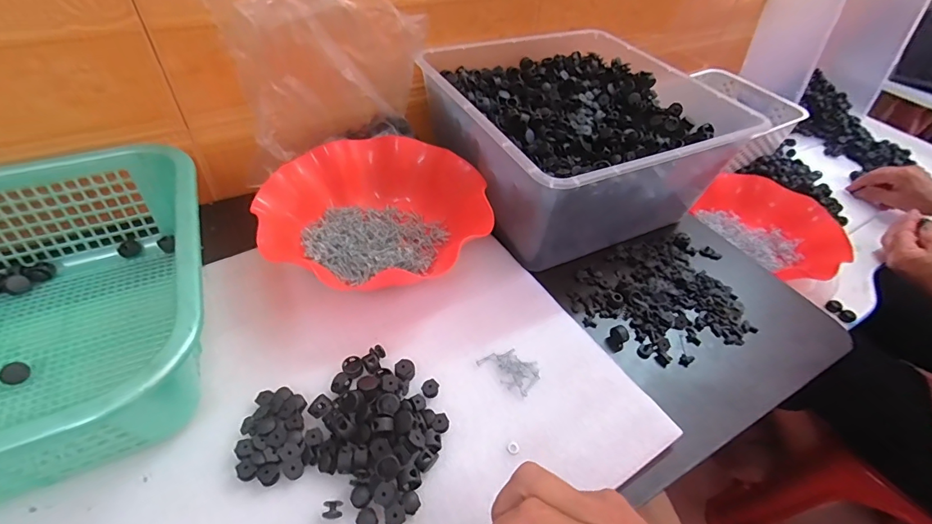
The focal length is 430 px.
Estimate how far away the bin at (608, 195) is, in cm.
53.6
